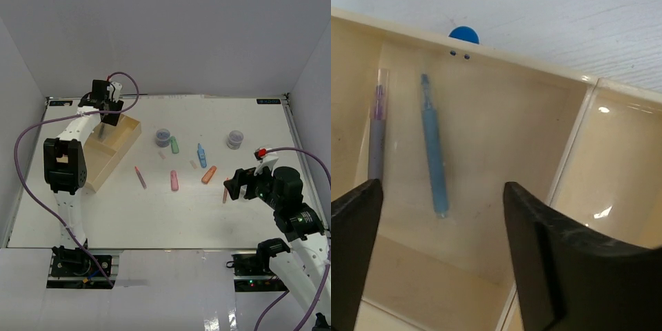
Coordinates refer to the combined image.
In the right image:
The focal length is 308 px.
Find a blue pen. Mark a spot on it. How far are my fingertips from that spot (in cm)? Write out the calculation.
Where the fingertips would meet: pixel (441, 188), depth ≈ 14.9 cm
Blue pen: pixel (434, 159), depth ≈ 23.3 cm
Forward = object depth - fingertip depth = 23.3 - 14.9 = 8.4 cm
Right of the fingertips ≈ -0.8 cm
Down from the fingertips ≈ -1.2 cm
Straight-line distance = √(forward² + right² + down²) = √(8.4² + (-0.8)² + (-1.2)²) = 8.5 cm
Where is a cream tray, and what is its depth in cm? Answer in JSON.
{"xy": [575, 143], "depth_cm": 14.2}
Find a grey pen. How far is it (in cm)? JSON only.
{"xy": [377, 147], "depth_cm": 23.9}
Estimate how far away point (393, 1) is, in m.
0.227
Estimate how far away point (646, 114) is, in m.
0.191
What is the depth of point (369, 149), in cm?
24.0
